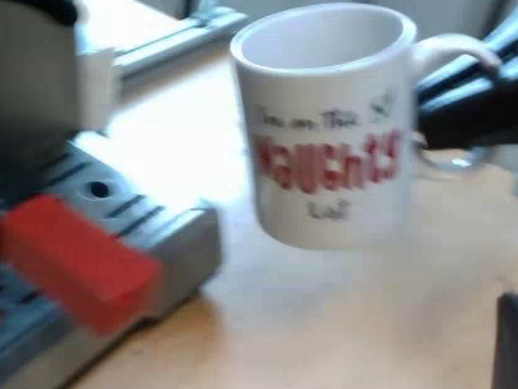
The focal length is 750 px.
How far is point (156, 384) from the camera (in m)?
0.420
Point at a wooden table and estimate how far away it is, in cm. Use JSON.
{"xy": [340, 350], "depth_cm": 45.9}
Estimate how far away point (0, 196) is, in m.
0.217
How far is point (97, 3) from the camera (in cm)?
84.0
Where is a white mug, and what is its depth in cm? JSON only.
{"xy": [328, 125], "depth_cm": 32.4}
